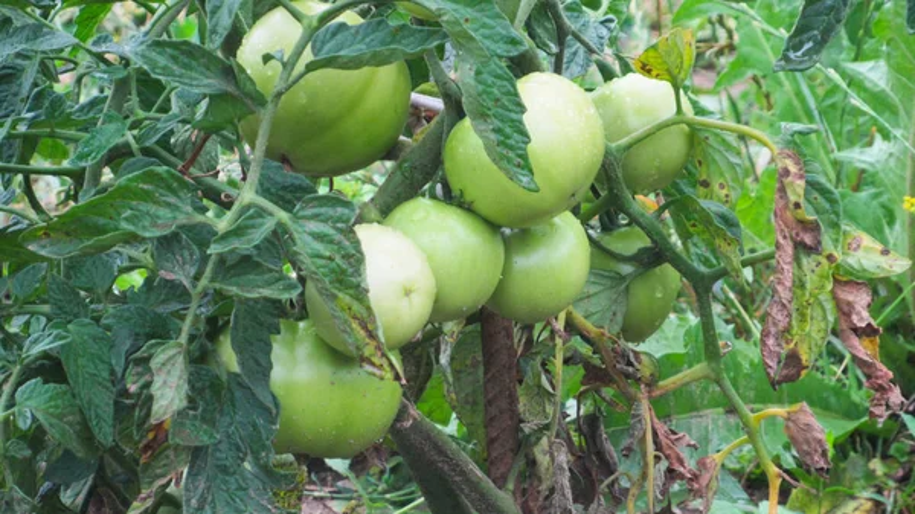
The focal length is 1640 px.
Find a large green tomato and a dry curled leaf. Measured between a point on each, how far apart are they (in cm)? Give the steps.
Large green tomato: at (322, 395), depth ≈ 73.9 cm
Dry curled leaf: at (865, 345), depth ≈ 85.8 cm
Gap across the image ≈ 27.5 cm
Depth gap = 85.8 − 73.9 = 11.9 cm
Total distance = √(gap across the image² + depth gap²) = √(27.5² + 11.9²) = 30.0 cm
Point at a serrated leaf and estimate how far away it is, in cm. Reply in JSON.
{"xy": [121, 215], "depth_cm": 66.3}
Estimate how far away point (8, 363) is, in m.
0.788
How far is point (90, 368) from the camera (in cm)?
74.2
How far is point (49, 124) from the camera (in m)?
0.819
